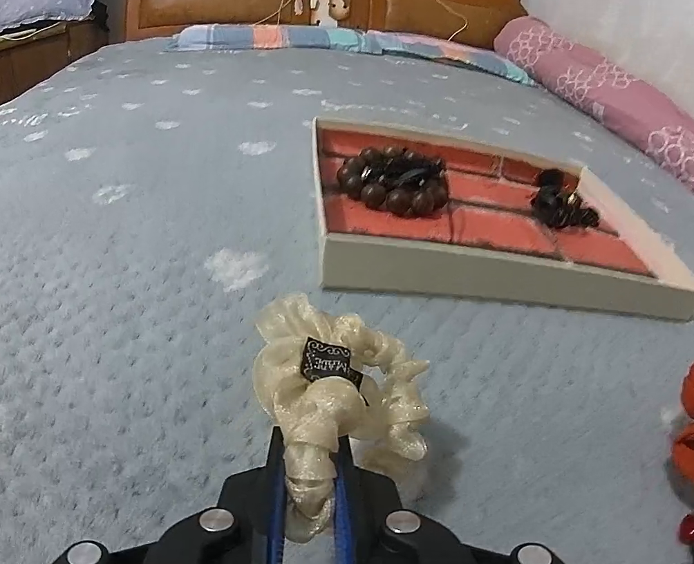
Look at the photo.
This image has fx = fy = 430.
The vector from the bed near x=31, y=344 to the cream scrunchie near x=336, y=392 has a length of 17.7 cm.
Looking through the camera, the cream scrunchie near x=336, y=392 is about 10.9 cm away.
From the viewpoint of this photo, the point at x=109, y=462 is 14.1 cm away.
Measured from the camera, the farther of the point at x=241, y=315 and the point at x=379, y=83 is the point at x=379, y=83.
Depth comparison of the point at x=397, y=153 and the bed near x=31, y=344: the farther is the point at x=397, y=153.
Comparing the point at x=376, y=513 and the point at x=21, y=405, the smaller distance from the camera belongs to the point at x=376, y=513.
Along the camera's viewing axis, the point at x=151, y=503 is 13.2 cm out.
